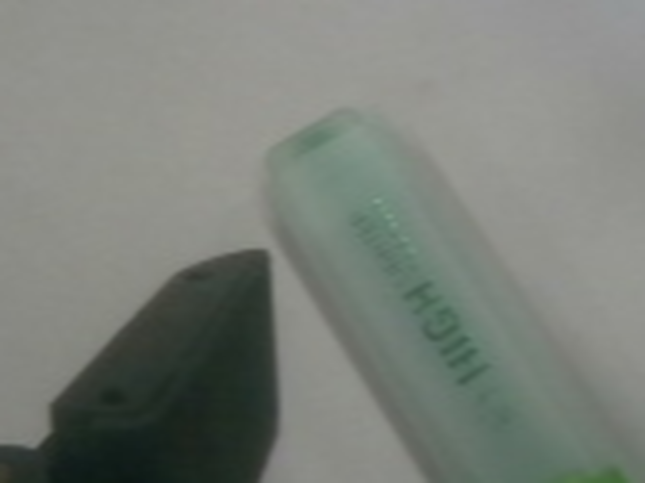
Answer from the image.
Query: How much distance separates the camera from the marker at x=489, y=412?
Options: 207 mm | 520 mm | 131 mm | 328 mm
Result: 131 mm
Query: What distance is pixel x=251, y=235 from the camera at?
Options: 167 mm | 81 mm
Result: 167 mm
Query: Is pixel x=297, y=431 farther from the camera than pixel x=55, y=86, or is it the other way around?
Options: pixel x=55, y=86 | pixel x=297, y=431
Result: pixel x=55, y=86
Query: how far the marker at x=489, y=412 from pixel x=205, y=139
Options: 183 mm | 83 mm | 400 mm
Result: 83 mm
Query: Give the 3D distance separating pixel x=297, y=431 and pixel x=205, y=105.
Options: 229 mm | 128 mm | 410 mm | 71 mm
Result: 71 mm
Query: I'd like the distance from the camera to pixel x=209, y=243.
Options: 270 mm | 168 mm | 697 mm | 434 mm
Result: 168 mm
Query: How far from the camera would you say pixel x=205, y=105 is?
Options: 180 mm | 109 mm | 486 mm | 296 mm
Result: 180 mm
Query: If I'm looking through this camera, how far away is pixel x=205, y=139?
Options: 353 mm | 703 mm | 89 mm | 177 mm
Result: 177 mm
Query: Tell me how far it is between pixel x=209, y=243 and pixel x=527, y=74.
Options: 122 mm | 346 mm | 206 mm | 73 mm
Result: 73 mm
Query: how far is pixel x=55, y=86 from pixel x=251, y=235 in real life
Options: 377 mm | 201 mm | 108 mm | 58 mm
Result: 58 mm
